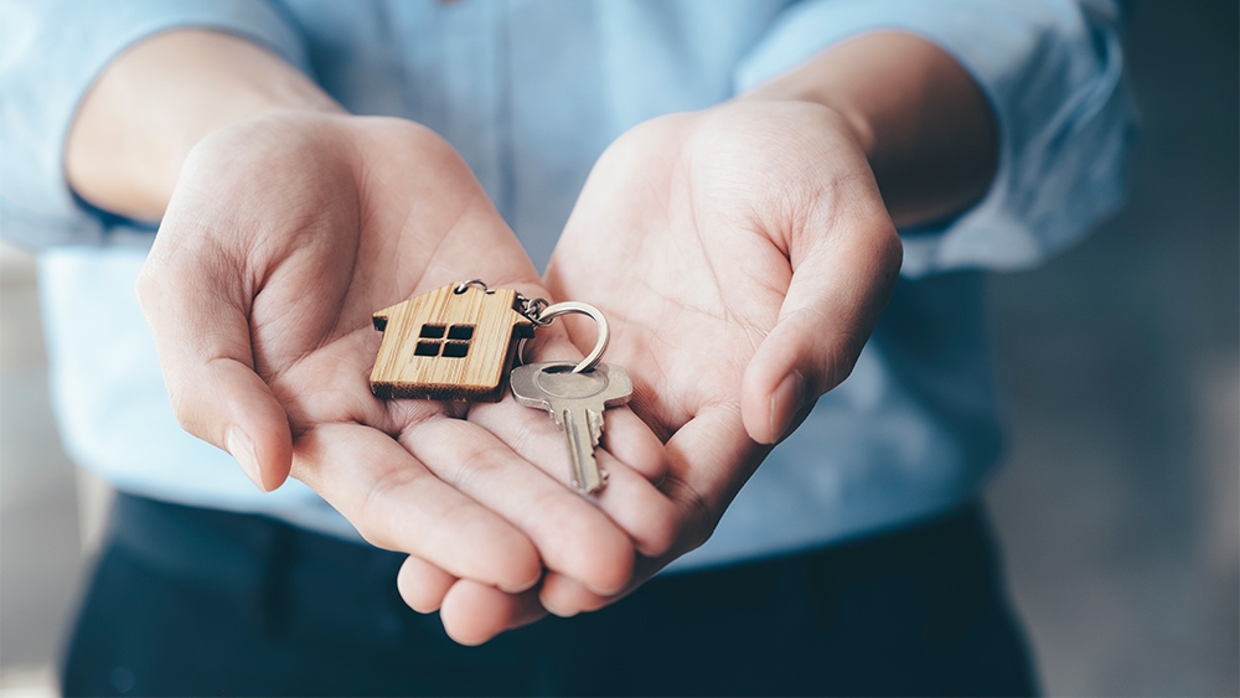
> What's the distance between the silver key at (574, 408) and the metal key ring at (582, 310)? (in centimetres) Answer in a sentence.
The distance from the silver key at (574, 408) to the metal key ring at (582, 310) is 4.0 cm.
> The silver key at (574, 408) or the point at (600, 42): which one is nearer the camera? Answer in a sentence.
Looking at the silver key at (574, 408) and the point at (600, 42), the camera sits closer to the silver key at (574, 408).
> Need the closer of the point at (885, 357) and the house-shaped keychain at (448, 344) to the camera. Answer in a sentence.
Weighing the point at (885, 357) against the house-shaped keychain at (448, 344) for camera distance, the nearer is the house-shaped keychain at (448, 344).
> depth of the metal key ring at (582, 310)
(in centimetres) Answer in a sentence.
The distance between the lens and the metal key ring at (582, 310) is 27.9 cm.
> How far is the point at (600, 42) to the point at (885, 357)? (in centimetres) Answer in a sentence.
The real-world distance between the point at (600, 42) and the point at (885, 357) is approximately 13.8 cm.
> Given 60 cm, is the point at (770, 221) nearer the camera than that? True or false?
True.
